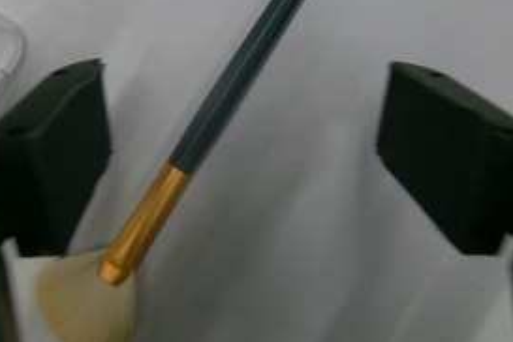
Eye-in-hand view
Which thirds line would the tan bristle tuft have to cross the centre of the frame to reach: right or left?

right

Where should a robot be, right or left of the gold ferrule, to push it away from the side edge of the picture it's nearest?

left

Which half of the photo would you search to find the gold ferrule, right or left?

left

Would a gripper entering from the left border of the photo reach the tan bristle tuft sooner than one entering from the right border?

yes

